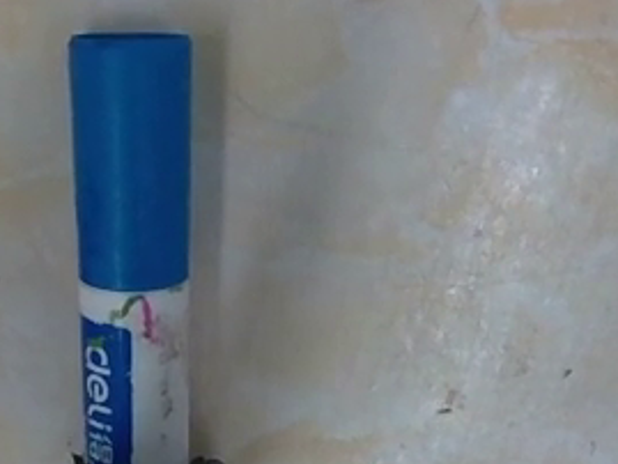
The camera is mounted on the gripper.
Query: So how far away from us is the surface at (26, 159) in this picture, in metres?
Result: 0.133 m
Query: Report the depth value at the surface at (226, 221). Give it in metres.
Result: 0.139 m
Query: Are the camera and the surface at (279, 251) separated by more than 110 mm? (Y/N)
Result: Y
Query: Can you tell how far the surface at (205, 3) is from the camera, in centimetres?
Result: 13.2 cm
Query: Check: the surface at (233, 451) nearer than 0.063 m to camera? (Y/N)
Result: N
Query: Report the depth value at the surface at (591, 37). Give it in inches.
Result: 5.5 in
